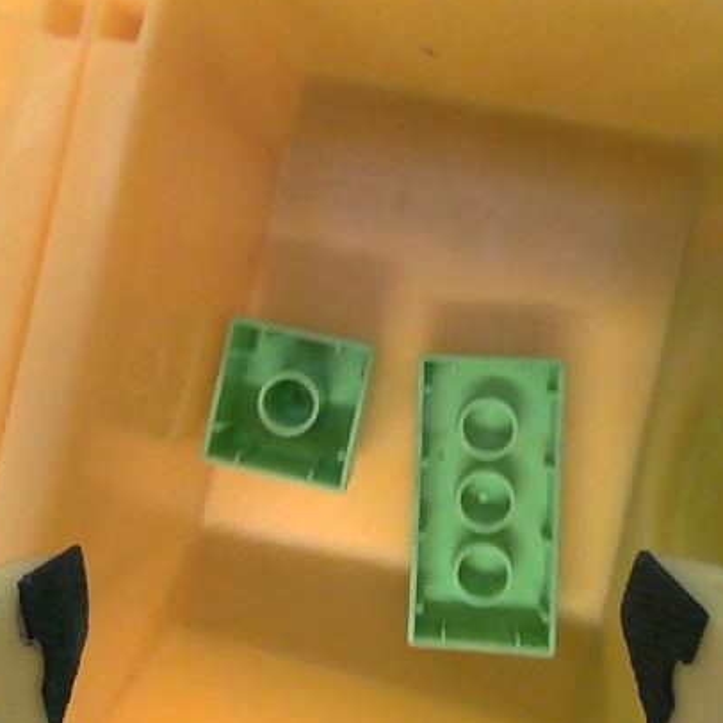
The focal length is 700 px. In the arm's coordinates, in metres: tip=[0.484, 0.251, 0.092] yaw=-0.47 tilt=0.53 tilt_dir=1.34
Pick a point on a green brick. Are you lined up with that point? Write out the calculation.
Green brick: at (487, 519)
Where the gripper would land: (393, 491)
Offset right in the image ≈ 0.021 m
Offset up in the image ≈ -0.003 m
Image right, in the arm's axes = (cos(yaw), sin(yaw)) = (cos(-0.47), sin(-0.47)) = (0.892, -0.453)
Image up, in the arm's axes = (-sin(yaw), cos(yaw)) = (0.453, 0.892)
Move = offset right × image right + offset up × image up = 0.021 × (0.892, -0.453) + (-0.003) × (0.453, 0.892) = (0.017, -0.012) m
Target = tip + move = (0.484, 0.251) + (0.017, -0.012) = (0.501, 0.239) m
Distance to move = √(0.017² + (-0.012)²) = 0.021 m
Lined up (within 0.02 m)? 0.021 ≥ 0.02, so no
